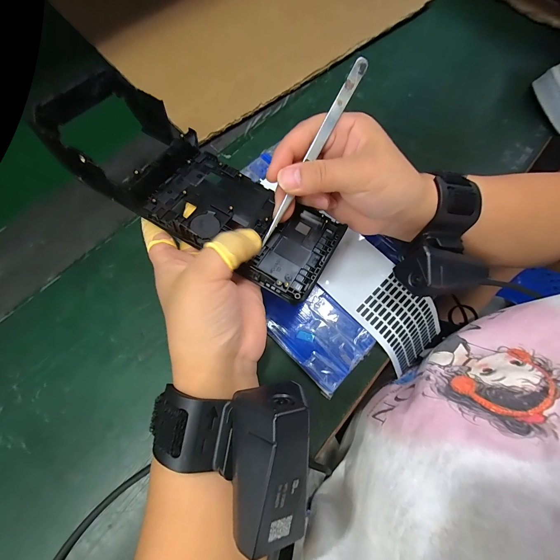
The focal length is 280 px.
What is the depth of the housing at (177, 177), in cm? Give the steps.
Edge pixels: (54, 96), (318, 276)
Physical span across the line of sight: about 23.9 cm
Span in the image = sqrt((318 - 54)^2 + (276 - 96)^2) = 320 px
Depth = focal length * physical span / span in the image = 280 * 23.9 / 320 = 20.9 cm
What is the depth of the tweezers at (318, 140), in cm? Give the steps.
Edge pixels: (364, 58), (263, 245)
Physical span across the line of sight: about 14.5 cm
Span in the image = sqrt((364 - 263)^2 + (245 - 58)^2) = 213 px
Depth = focal length * physical span / span in the image = 280 * 14.5 / 213 = 19.1 cm
